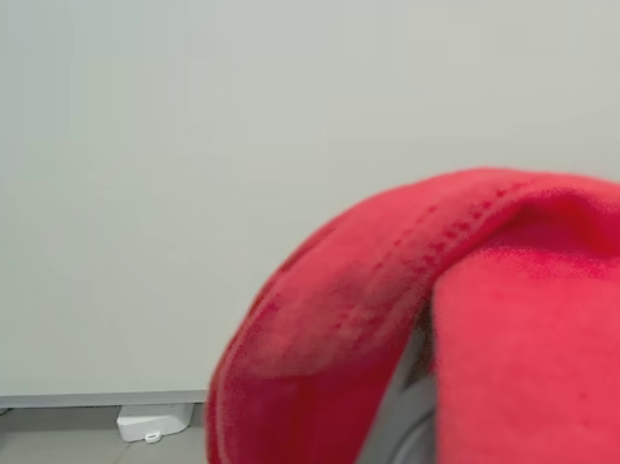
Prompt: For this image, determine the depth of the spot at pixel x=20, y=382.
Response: 97.0 cm.

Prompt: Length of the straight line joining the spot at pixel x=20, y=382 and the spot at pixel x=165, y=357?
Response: 22.6 cm.

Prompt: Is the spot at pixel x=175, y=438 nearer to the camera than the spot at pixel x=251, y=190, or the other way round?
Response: The spot at pixel x=251, y=190.

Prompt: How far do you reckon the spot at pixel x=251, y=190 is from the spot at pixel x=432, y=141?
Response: 21.8 cm.

